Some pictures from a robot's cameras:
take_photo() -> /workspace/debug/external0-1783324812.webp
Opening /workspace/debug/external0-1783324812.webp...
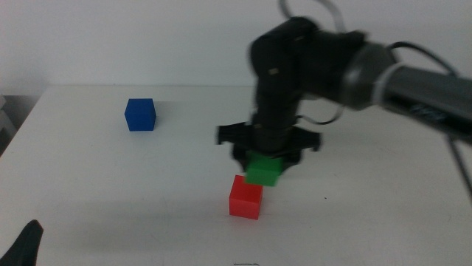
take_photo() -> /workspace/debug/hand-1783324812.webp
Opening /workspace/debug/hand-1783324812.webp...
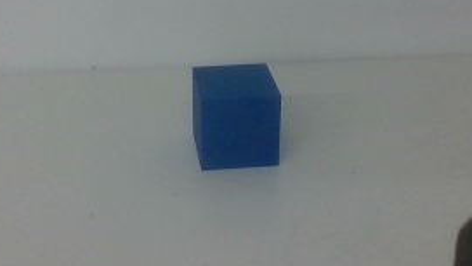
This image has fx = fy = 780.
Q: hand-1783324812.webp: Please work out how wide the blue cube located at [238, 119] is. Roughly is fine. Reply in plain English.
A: The estimated width of the blue cube located at [238, 119] is 54 mm.
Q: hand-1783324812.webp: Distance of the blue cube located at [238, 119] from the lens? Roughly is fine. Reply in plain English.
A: The camera is separated from the blue cube located at [238, 119] by 488 mm.
